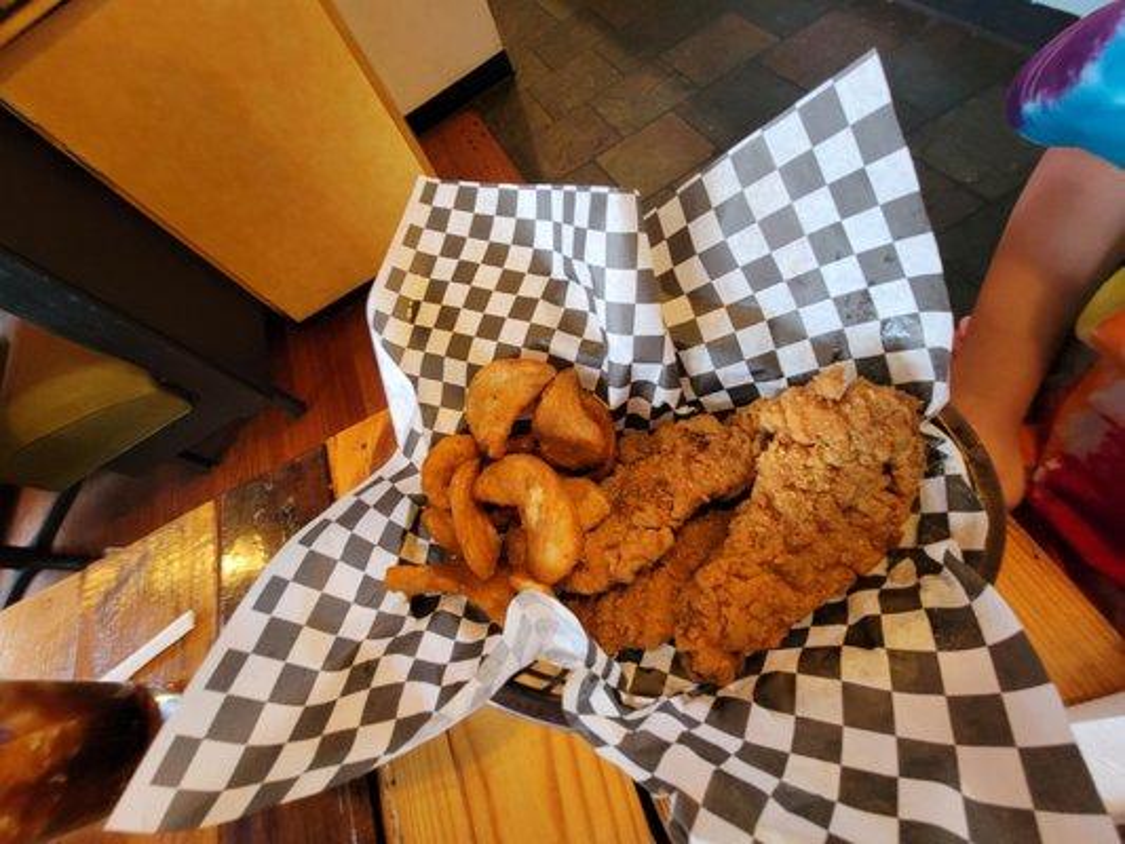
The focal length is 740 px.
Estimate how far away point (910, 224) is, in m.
0.28
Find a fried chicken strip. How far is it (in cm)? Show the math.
Pixel: (803, 515)
Edges: (697, 676), (891, 389)
Apparent size = sqrt((891 - 697)^2 + (676 - 389)^2) = 346 px
True size: about 13.4 cm
Depth = focal length * true size / apparent size = 740 * 13.4 / 346 = 28.7 cm
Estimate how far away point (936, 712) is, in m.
0.24
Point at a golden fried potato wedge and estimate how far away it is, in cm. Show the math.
Pixel: (537, 513)
Edges: (503, 458), (568, 572)
Apparent size = sqrt((568 - 503)^2 + (572 - 458)^2) = 131 px
True size: about 5.6 cm
Depth = focal length * true size / apparent size = 740 * 5.6 / 131 = 31.6 cm
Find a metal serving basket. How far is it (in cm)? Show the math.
Pixel: (982, 473)
Edges: (505, 710), (999, 482)
Apparent size = sqrt((999 - 505)^2 + (710 - 482)^2) = 544 px
True size: about 20.3 cm
Depth = focal length * true size / apparent size = 740 * 20.3 / 544 = 27.6 cm
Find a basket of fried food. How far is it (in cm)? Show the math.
Pixel: (670, 507)
Edges: (421, 515), (910, 503)
Apparent size = sqrt((910 - 421)^2 + (515 - 503)^2) = 489 px
True size: about 20.7 cm
Depth = focal length * true size / apparent size = 740 * 20.7 / 489 = 31.3 cm
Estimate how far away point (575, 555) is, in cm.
30.7
